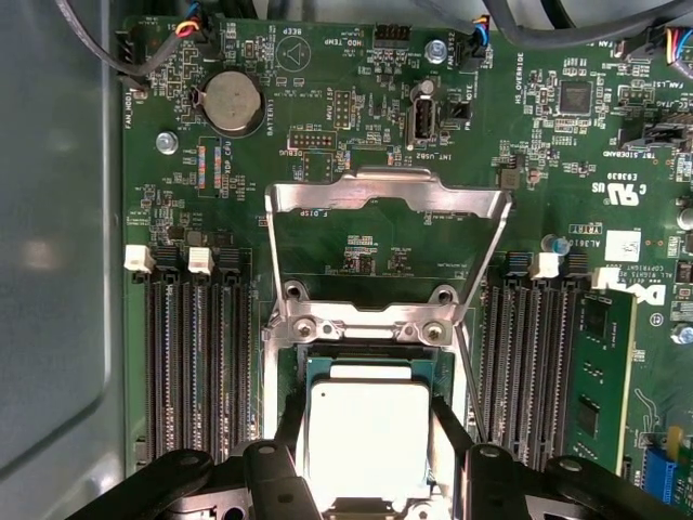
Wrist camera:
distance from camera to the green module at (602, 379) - 0.142 m.
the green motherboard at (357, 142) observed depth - 0.156 m.
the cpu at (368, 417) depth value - 0.151 m.
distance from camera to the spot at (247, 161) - 0.156 m.
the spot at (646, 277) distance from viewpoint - 0.163 m.
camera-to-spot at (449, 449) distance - 0.119 m.
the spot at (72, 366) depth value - 0.134 m.
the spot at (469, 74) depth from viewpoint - 0.155 m.
